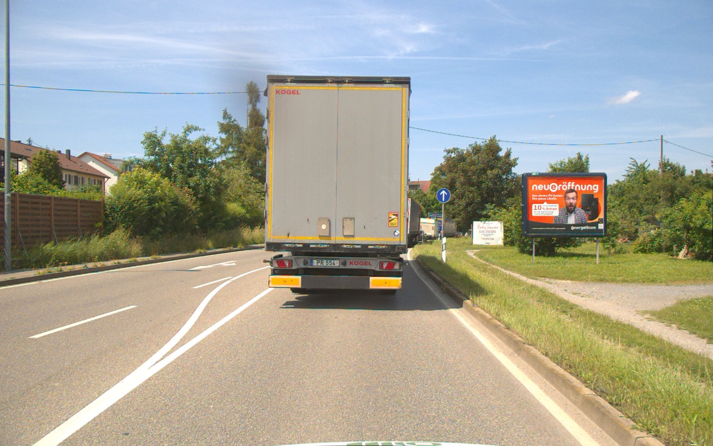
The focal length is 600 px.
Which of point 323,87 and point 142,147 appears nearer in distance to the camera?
point 323,87

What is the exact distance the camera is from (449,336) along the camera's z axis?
8331 millimetres

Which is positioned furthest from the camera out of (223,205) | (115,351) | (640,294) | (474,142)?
(474,142)

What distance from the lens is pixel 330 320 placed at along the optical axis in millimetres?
10126

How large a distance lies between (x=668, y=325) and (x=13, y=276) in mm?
14803

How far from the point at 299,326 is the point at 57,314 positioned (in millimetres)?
3982

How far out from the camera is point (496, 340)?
26.1 ft

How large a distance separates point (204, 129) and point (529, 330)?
2878cm

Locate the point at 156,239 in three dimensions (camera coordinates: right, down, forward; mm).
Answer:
(-8816, 840, 25635)

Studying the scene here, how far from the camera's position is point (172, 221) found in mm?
27420

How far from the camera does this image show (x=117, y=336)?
8.05 metres

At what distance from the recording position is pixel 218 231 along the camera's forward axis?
3308 cm

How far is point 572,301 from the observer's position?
14994 millimetres

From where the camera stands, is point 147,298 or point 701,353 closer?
point 701,353

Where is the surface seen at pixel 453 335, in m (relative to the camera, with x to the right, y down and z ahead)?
(1.27, 1.54, 8.41)

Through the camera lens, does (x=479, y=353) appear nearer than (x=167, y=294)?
Yes

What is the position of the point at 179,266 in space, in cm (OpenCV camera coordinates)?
(-612, 151, 2014)

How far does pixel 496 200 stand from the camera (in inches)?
1990

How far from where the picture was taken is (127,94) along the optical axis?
44952mm

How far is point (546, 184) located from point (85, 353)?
2411 centimetres

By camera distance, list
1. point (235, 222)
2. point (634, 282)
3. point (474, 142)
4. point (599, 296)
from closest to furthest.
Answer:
point (599, 296)
point (634, 282)
point (235, 222)
point (474, 142)

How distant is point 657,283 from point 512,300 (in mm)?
13586

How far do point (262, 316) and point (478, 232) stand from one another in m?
39.3
